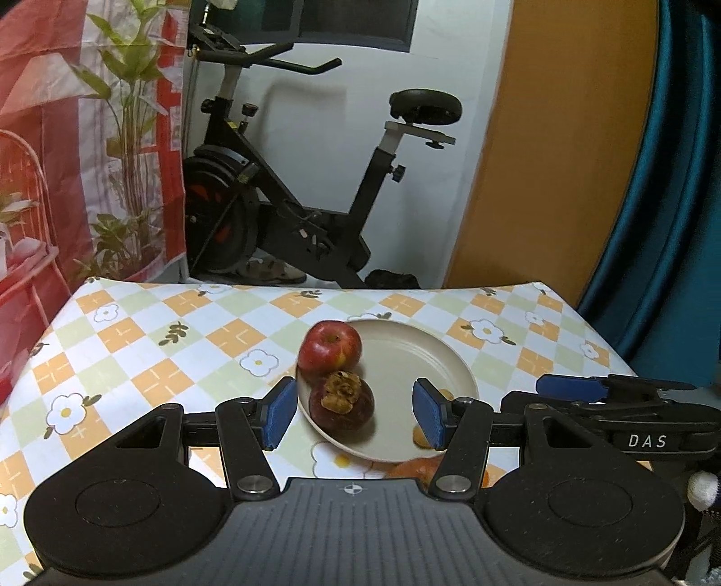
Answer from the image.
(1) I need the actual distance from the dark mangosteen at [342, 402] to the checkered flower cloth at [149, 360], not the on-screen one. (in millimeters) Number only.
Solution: 220
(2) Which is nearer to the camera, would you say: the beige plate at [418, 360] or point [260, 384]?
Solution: point [260, 384]
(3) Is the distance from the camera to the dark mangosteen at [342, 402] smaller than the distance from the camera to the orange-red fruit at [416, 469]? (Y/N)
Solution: N
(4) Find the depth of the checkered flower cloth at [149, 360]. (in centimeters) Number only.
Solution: 30.8
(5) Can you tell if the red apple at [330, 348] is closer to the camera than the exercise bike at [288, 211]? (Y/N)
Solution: Y
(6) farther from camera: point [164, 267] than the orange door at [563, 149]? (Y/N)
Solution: Y
